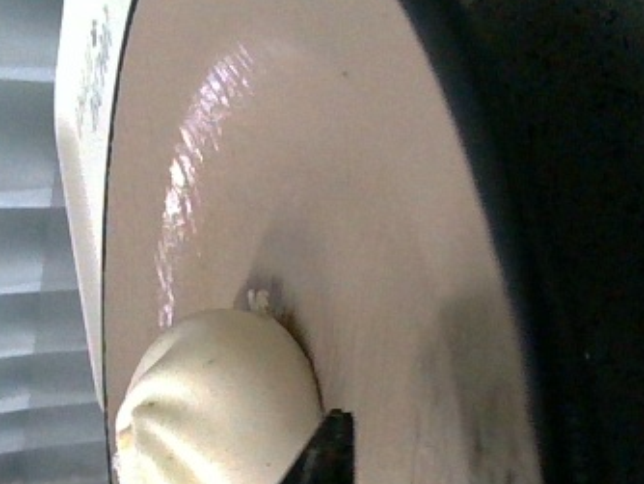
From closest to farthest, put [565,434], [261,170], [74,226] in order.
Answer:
[565,434] < [261,170] < [74,226]

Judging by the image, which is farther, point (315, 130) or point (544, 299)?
point (315, 130)

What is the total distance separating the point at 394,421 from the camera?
0.14 m

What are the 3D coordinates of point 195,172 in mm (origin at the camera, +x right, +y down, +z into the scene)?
(-33, -18, 202)

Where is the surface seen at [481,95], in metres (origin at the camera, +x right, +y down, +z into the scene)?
(0.014, -0.013, 0.069)

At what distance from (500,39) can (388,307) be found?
2.12 inches

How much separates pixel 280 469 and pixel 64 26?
0.48m

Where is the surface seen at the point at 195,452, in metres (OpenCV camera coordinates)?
(-0.024, 0.040, 0.146)

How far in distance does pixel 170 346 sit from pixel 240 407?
0.02 meters

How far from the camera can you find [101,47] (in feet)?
1.55

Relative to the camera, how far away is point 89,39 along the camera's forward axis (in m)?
0.50

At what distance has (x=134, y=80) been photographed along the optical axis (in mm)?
205

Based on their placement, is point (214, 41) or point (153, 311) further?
point (153, 311)

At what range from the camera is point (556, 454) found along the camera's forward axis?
0.06 metres

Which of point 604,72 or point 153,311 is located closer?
point 604,72

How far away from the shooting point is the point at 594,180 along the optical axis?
0.12 meters

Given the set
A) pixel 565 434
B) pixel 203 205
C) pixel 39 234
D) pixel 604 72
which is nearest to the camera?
pixel 565 434

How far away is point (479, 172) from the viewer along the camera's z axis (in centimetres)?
6.8

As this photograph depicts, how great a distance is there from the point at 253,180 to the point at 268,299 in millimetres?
28

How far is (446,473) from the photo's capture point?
119mm

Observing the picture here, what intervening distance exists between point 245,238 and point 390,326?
6.4 centimetres

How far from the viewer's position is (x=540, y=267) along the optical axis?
0.208 feet

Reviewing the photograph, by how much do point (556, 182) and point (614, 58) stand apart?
0.02 metres
